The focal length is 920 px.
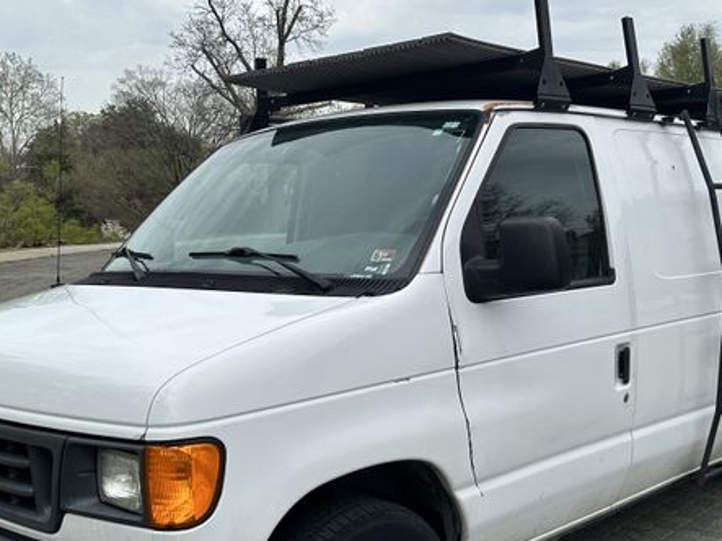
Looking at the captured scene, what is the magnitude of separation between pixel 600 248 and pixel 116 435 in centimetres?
220

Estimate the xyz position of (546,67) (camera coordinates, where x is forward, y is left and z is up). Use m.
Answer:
(3.70, -0.75, 0.81)

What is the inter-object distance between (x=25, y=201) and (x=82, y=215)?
9.90ft

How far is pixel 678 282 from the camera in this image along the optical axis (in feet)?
13.6

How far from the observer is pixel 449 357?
3089mm

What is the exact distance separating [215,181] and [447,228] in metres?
1.37

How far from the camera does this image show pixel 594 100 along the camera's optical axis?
4.71 meters

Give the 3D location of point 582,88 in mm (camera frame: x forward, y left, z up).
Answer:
(4538, -1098, 896)

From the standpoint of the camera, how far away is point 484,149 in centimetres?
342

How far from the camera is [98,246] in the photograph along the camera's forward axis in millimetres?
30823

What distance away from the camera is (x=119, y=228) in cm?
511

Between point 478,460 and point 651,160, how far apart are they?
5.93 ft

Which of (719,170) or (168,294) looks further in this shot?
(719,170)

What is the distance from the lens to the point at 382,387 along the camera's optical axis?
113 inches

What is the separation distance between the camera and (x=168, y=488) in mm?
2433

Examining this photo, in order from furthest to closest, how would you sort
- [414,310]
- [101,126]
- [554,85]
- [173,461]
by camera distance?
[101,126], [554,85], [414,310], [173,461]

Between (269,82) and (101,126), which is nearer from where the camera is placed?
(269,82)

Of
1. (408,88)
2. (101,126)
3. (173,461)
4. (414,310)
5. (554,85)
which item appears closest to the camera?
(173,461)

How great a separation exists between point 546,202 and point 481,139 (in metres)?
0.42

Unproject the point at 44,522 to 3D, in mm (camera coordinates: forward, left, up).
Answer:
(2672, 905, -725)

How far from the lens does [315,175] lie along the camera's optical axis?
149 inches

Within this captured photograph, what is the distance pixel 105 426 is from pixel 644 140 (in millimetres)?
2825

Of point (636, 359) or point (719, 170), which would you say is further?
point (719, 170)
